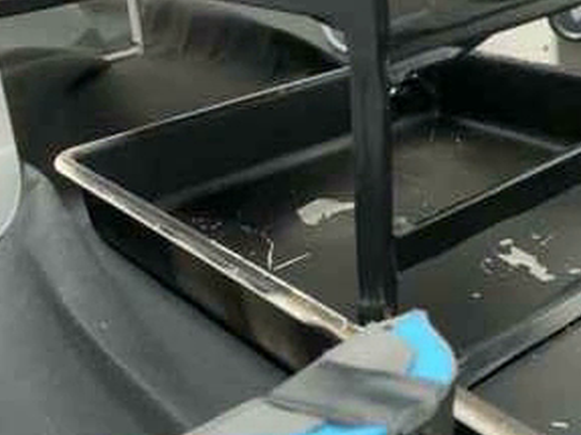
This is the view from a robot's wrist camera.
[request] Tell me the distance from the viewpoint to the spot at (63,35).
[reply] I'd estimate 85.4 cm.
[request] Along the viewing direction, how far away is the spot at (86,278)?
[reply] About 38.9 cm from the camera.
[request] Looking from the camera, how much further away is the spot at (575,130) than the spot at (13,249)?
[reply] The spot at (575,130) is 8.9 cm farther back.
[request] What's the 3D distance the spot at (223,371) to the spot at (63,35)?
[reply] It's about 58.3 cm.
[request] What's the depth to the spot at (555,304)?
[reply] It's 37.5 cm away.
